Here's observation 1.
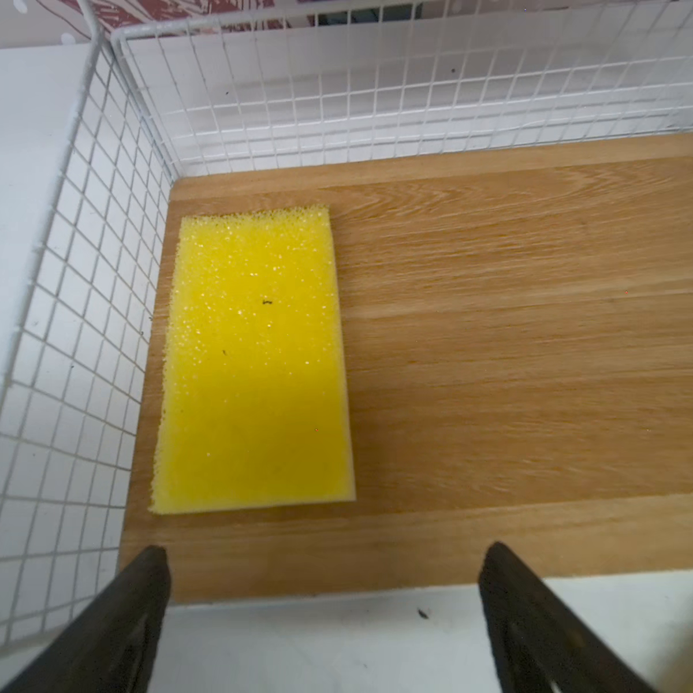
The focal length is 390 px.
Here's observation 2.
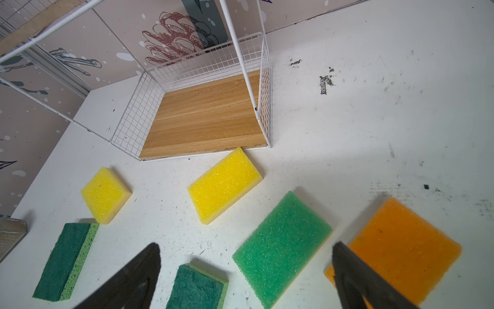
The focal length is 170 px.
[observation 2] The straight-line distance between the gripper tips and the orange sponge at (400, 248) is 19.5 centimetres.
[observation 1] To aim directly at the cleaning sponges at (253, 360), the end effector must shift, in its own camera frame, up.
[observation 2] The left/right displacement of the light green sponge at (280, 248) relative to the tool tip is 4.5 centimetres to the right.
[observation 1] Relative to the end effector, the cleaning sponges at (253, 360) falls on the left.
